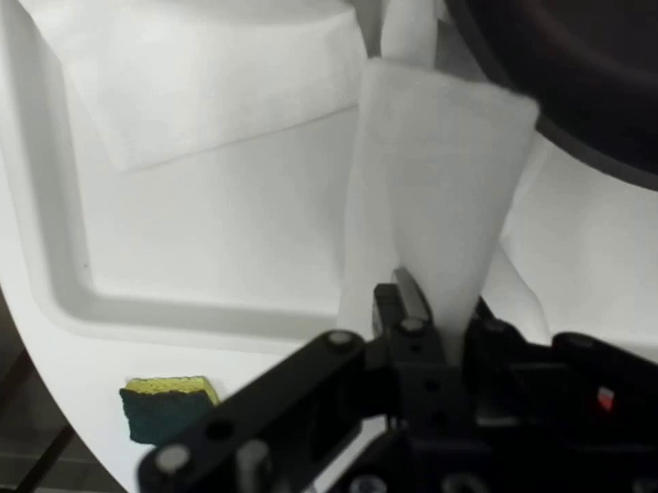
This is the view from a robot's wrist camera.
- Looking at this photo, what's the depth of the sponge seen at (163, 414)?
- About 14.2 in
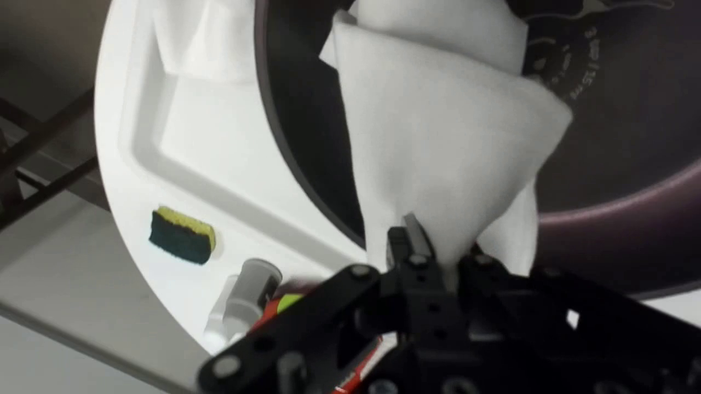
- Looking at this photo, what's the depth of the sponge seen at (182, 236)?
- About 16.2 in
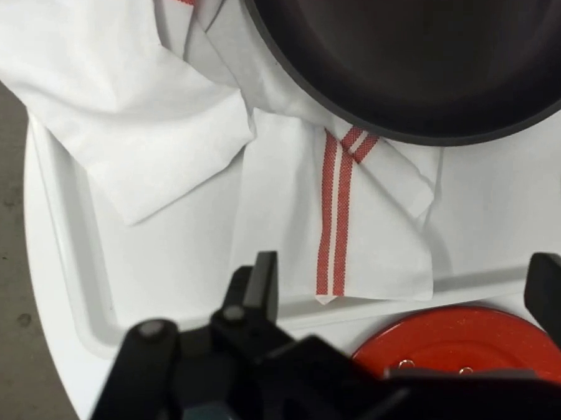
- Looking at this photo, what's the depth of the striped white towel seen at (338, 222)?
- About 14.1 in
